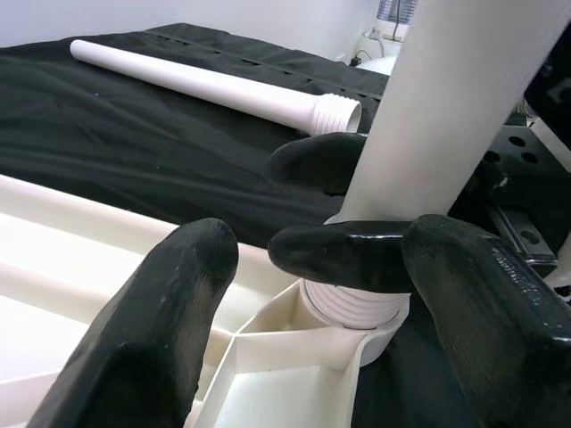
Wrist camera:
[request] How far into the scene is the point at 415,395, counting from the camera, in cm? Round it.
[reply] 17
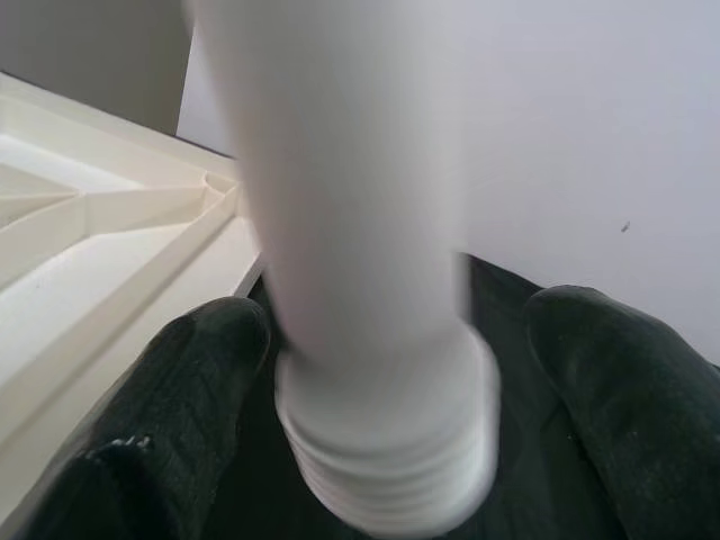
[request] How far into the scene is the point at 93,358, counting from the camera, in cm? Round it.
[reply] 20
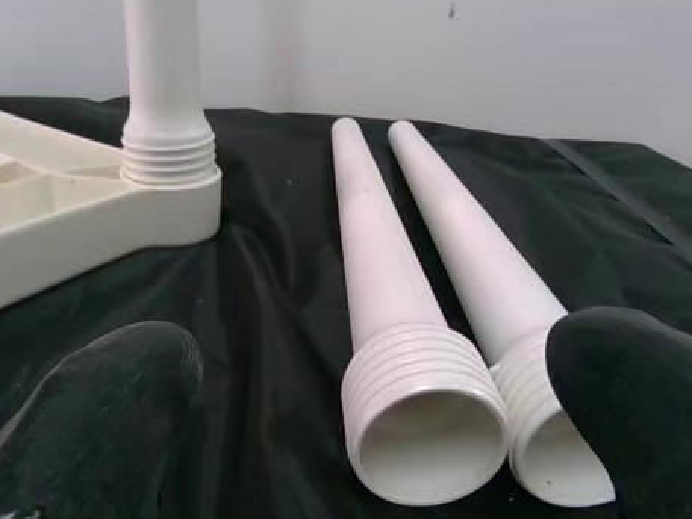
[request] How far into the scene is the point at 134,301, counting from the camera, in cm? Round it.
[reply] 23
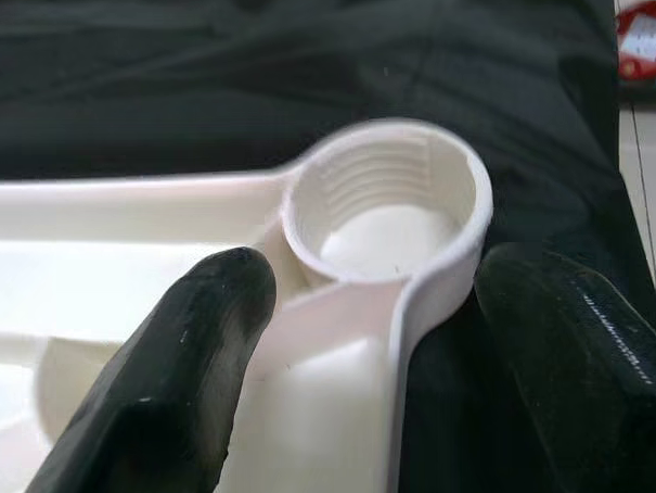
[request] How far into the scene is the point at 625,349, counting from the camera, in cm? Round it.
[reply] 6
